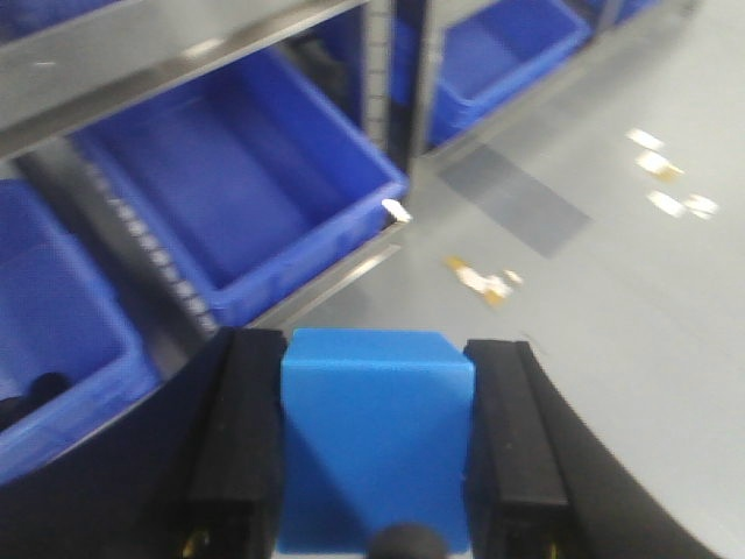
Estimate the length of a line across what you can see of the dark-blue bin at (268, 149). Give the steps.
True size ≈ 36.7 cm
Edge pixels: (160, 238), (328, 101)
Apparent size = √((328 − 160)² + (238 − 101)²) = 217 px
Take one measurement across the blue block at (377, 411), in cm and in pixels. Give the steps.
True size ≈ 4.0 cm
Edge pixels: (376, 531), (378, 331)
Apparent size = √((378 − 376)² + (531 − 331)²) = 200 px
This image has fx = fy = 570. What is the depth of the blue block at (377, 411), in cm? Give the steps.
Depth = focal length × true size / apparent size = 570 × 4.0 / 200 = 11.4 cm
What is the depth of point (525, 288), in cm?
123.0
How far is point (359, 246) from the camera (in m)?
1.035
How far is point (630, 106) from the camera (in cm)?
157.3
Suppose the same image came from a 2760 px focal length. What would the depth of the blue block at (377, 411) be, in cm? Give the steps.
Depth = focal length × true size / apparent size = 2760 × 4.0 / 200 = 55.2 cm
